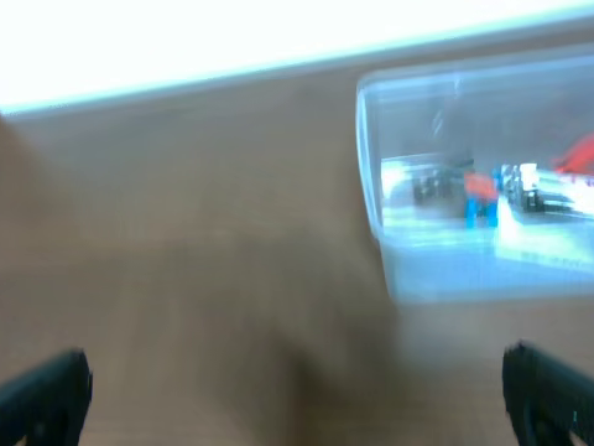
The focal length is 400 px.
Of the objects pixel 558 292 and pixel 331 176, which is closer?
pixel 558 292

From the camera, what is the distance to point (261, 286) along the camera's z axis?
14.08 inches

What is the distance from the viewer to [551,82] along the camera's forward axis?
1.131 feet

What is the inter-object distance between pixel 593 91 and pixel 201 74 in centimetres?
51.1

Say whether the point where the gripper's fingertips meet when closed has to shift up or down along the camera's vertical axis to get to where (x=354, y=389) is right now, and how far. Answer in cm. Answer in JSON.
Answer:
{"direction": "down", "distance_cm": 8.4}

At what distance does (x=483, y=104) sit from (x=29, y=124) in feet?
2.169

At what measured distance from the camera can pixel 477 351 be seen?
0.286 metres

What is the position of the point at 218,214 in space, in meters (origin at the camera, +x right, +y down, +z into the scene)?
(-0.083, -0.009, 0.429)

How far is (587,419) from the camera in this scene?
2.63 inches

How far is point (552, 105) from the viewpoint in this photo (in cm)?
36.3

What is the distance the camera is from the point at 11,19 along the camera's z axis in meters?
0.565

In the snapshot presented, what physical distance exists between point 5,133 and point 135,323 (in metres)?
0.484

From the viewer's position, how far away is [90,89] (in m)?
0.643

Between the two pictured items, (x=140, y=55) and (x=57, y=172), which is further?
(x=140, y=55)

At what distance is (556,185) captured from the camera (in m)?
0.335

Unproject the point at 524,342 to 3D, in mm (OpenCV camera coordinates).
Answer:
(163, 86, 283)

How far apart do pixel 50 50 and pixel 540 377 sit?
721 mm

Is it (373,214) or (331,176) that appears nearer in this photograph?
(373,214)

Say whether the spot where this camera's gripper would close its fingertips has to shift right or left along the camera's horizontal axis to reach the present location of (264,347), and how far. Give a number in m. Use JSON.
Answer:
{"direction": "left", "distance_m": 0.028}

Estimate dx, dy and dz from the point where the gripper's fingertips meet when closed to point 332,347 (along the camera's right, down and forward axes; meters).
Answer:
(0.025, 0.062, 0.213)

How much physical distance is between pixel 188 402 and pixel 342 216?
211 millimetres

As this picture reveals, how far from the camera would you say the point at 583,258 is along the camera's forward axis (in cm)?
25.0

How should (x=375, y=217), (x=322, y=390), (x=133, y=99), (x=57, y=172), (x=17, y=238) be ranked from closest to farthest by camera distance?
(x=375, y=217) → (x=322, y=390) → (x=17, y=238) → (x=57, y=172) → (x=133, y=99)

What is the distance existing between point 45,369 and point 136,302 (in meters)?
0.308

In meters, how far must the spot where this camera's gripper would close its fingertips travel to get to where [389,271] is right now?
0.202

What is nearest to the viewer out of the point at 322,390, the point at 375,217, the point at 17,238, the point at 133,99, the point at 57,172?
the point at 375,217

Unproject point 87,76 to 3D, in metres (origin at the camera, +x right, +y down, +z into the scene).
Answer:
(-0.325, -0.227, 0.627)
